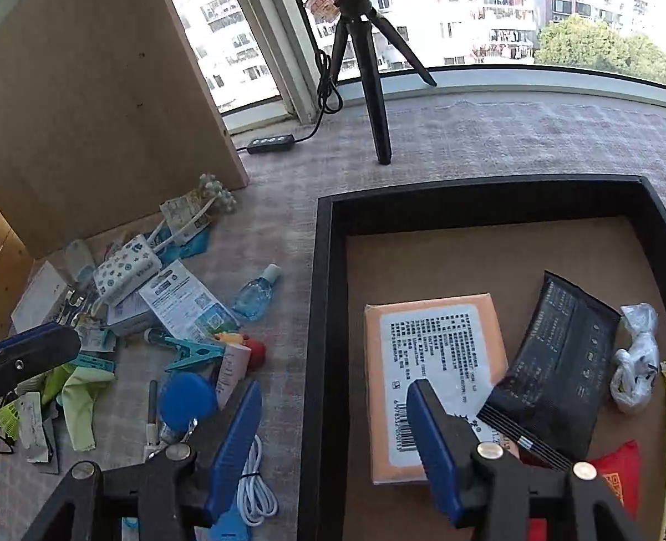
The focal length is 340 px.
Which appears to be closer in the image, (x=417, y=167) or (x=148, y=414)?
(x=148, y=414)

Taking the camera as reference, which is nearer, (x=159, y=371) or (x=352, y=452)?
(x=352, y=452)

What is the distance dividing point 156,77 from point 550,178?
406mm

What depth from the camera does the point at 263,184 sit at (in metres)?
0.398

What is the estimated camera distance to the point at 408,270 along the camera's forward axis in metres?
0.283

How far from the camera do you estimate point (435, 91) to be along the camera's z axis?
411 millimetres

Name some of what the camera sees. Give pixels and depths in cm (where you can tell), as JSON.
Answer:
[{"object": "black pouch", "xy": [562, 366], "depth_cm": 17.1}, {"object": "red pouch", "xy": [615, 476]}, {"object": "black tray", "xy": [326, 316], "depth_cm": 22.9}, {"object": "orange packet", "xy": [435, 366], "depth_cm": 18.8}, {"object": "wooden board", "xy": [99, 94], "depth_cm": 30.4}, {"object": "ring light tripod", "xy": [371, 83]}]

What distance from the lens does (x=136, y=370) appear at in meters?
0.306

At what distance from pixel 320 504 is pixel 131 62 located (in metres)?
0.448

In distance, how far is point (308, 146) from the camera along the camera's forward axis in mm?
418

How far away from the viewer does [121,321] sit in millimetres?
300

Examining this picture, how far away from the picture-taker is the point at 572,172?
29.5cm

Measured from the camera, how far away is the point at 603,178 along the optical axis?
227 millimetres

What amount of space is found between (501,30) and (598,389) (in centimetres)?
46.1

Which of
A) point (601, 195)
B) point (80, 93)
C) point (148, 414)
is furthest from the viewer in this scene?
point (80, 93)

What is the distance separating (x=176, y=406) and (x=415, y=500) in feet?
0.627

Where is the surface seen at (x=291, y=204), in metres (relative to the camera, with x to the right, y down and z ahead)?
(-0.045, -0.072, 0.365)

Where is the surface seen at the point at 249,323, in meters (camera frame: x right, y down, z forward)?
(-0.075, 0.047, 0.298)
